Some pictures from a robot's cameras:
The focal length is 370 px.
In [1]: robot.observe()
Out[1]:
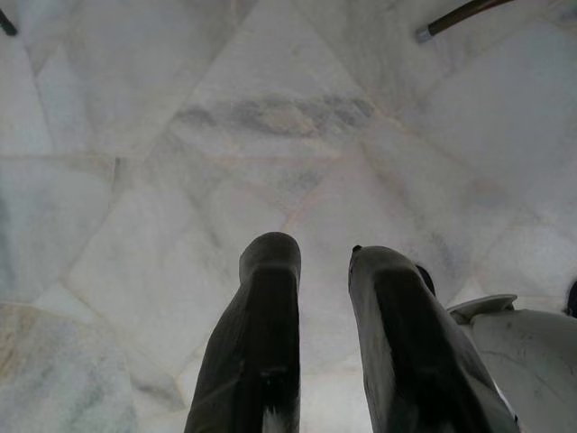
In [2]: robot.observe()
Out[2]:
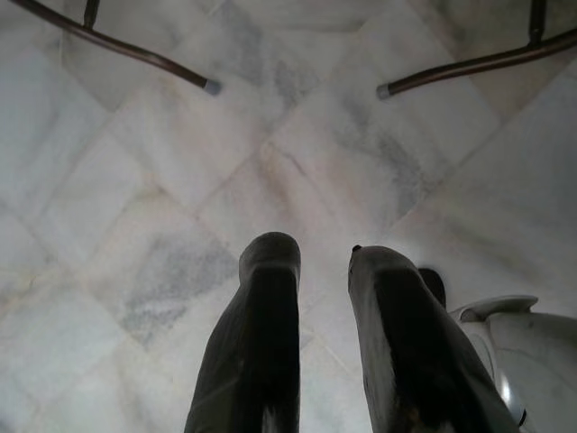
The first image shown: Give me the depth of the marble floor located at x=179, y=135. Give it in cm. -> Its depth is about 72.7 cm.
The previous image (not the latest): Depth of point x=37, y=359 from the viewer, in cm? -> 74.7 cm or so.
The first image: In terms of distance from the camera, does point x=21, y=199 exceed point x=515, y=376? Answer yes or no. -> Yes
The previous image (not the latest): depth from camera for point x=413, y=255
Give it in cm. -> Its depth is about 64.2 cm.
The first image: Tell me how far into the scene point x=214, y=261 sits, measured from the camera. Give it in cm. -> Maybe 70.0 cm.
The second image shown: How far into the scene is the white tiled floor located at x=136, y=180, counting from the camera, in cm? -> 71.8 cm or so.
